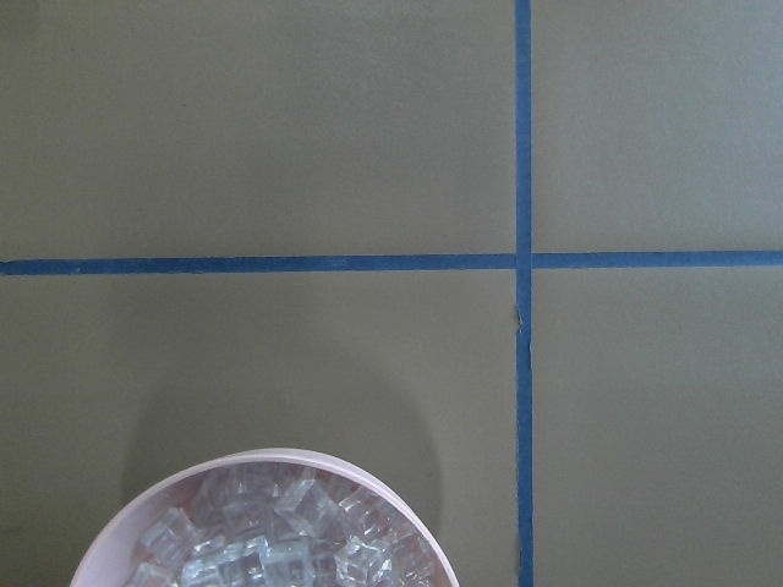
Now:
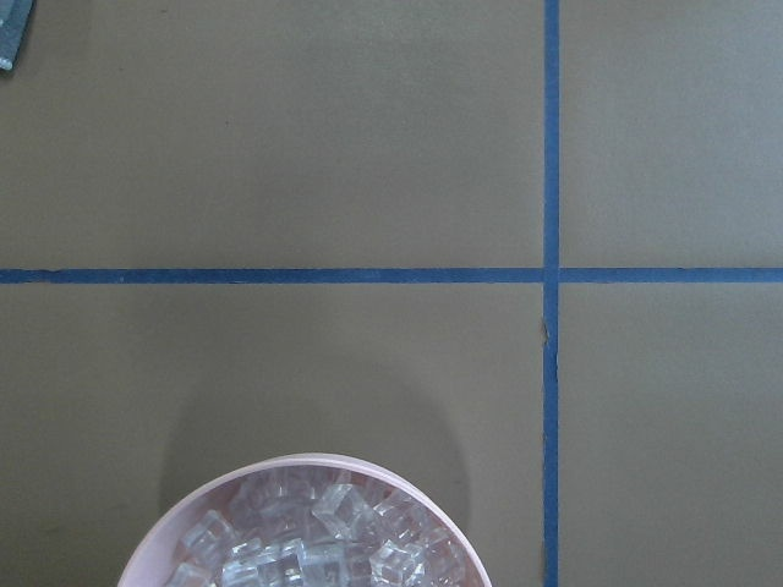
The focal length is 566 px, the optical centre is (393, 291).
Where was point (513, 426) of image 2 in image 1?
[486, 416]
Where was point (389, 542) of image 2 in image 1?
[355, 538]
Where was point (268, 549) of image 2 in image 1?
[231, 547]
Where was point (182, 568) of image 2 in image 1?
[143, 567]
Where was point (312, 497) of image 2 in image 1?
[274, 493]
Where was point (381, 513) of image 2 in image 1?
[346, 508]
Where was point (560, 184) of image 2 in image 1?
[533, 166]
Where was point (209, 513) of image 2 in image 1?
[170, 510]
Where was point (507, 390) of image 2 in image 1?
[479, 380]
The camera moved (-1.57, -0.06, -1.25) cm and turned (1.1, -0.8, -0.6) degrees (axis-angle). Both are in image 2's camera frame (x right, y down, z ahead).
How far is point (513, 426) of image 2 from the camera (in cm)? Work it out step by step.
Same point in image 1: (486, 416)
Lens distortion: small
Without the rotation = (486, 416) rotated by (-1.1, 0.8, 0.6) degrees = (493, 429)
Disparity in x = 493 - 513 = -20 px
Pixels from centre = 493 - 393 = 100 px
Depth = (focal length × move right - pixels from centre × move ahead) / disparity = (566 × (-1.57) - 100 × (-1.25)) / (-20) = (-888.62 - (-125)) / (-20) = -763.62 / (-20) = 38.2 cm
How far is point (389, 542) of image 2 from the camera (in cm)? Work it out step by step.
Same point in image 1: (355, 538)
Lens distortion: small
Without the rotation = (355, 538) rotated by (-1.1, 0.8, 0.6) degrees = (360, 550)
Disparity in x = 360 - 389 = -29 px
Pixels from centre = 360 - 393 = -33 px
Depth = (focal length × move right - pixels from centre × move ahead) / disparity = (566 × (-1.57) - (-33) × (-1.25)) / (-29) = (-888.62 - 41.25) / (-29) = -929.87 / (-29) = 32.1 cm
